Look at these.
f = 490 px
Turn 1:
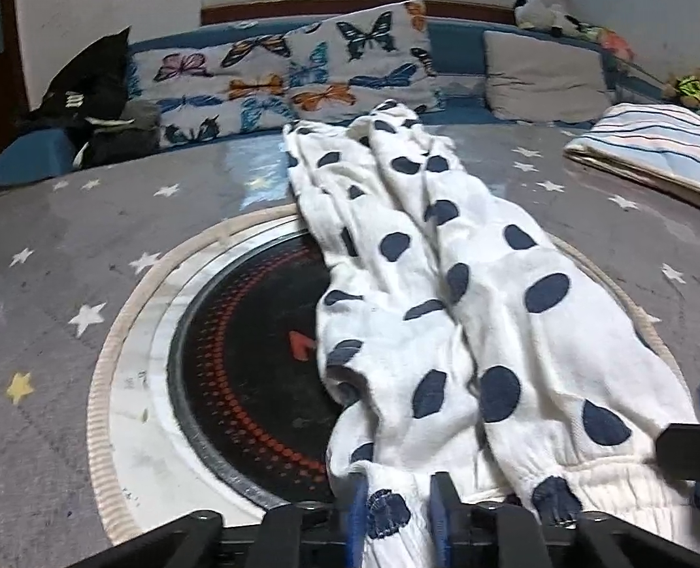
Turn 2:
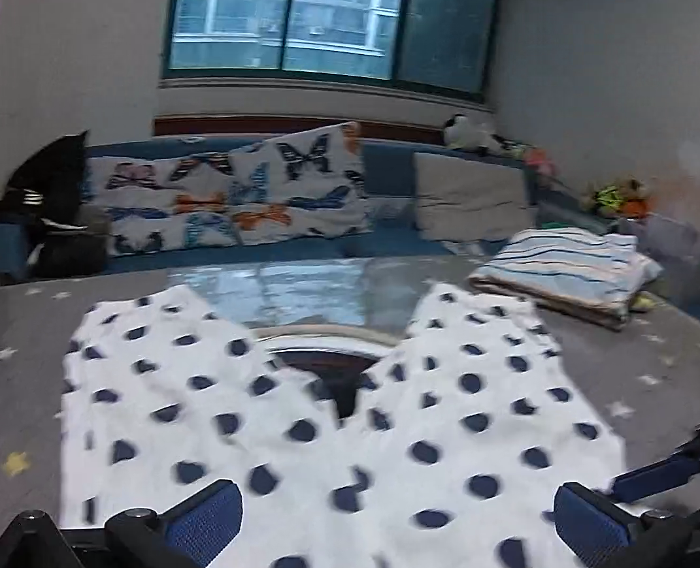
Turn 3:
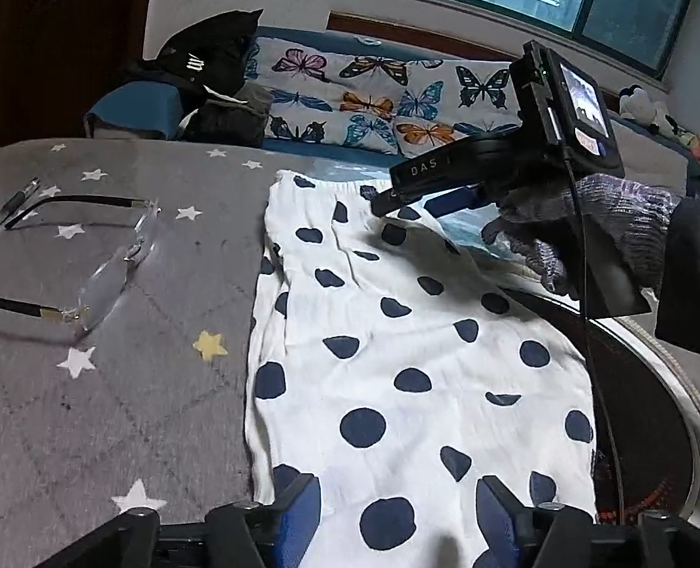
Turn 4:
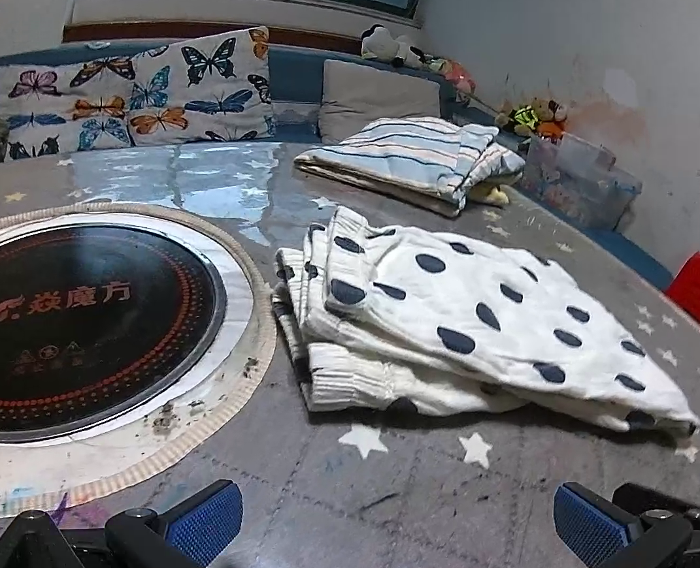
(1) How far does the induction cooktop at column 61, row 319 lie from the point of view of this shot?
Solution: 26.4 cm
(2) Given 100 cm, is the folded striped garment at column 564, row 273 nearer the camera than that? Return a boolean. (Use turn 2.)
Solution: true
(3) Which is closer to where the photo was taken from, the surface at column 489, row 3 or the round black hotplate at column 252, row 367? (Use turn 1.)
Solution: the round black hotplate at column 252, row 367
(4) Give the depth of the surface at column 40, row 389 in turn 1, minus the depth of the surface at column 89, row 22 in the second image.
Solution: -139.1 cm
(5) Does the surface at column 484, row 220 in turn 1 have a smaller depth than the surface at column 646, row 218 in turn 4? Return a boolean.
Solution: true
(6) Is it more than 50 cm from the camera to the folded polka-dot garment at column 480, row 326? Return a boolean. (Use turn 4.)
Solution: false
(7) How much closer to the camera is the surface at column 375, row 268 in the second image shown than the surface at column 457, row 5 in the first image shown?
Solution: 151.6 cm
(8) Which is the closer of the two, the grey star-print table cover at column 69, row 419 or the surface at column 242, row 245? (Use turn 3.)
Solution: the grey star-print table cover at column 69, row 419
